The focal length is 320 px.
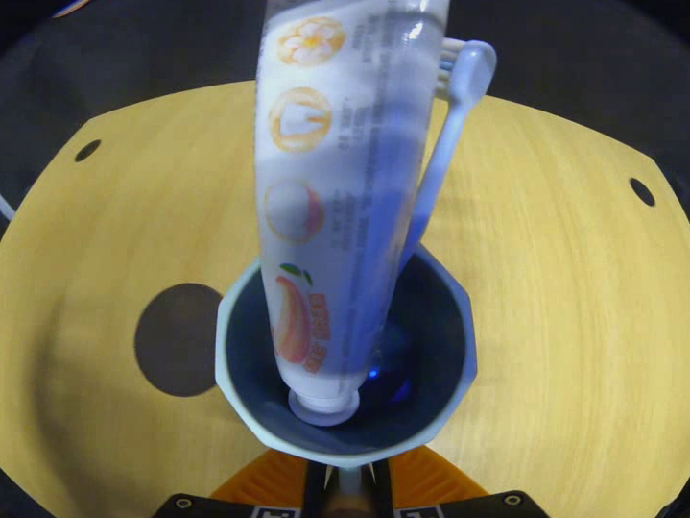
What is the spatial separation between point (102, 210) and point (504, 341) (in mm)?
395

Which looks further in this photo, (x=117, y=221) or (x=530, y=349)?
(x=117, y=221)

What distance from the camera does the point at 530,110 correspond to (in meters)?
0.329

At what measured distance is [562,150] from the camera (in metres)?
0.287

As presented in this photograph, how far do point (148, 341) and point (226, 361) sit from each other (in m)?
0.154

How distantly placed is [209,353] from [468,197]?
244mm

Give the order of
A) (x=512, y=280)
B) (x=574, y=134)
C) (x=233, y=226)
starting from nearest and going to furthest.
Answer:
(x=512, y=280) → (x=233, y=226) → (x=574, y=134)

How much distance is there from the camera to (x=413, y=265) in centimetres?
10.1

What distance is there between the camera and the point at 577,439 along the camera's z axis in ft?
0.469

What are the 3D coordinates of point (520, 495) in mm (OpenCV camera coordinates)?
(53, 76, 52)

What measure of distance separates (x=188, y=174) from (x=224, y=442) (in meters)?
0.264

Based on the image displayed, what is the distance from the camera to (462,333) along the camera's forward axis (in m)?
0.086

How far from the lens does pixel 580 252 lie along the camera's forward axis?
0.717 feet

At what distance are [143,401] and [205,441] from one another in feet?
0.195

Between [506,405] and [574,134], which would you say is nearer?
[506,405]

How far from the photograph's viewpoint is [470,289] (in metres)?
0.204

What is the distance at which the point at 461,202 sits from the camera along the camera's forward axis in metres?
0.240

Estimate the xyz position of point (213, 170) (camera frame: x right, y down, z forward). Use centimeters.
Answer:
(-12.3, -9.8, 26.2)

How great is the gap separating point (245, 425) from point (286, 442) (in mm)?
119

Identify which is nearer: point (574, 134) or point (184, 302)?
point (184, 302)

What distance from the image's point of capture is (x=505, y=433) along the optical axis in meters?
0.153

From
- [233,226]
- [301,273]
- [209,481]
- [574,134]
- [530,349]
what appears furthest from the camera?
[574,134]

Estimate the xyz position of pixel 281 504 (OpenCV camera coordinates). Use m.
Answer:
(-0.019, 0.082, 0.062)
